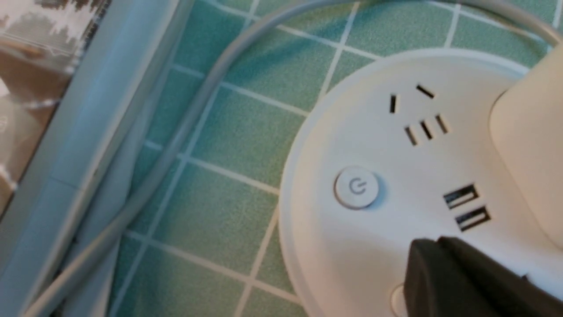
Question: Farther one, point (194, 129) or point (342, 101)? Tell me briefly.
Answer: Point (194, 129) sits farther back.

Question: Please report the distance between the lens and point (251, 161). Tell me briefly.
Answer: The camera is 17.7 cm from point (251, 161).

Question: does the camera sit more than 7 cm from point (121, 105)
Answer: yes

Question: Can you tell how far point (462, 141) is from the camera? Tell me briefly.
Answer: About 14.7 cm.

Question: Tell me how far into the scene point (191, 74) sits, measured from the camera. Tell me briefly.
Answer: I'd say 18.7 cm.

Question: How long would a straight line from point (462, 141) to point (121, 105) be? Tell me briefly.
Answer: I get 12.9 cm.

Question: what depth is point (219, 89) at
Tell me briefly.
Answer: Roughly 18.5 cm.

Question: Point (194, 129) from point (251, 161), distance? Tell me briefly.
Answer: Estimated: 3.0 cm.

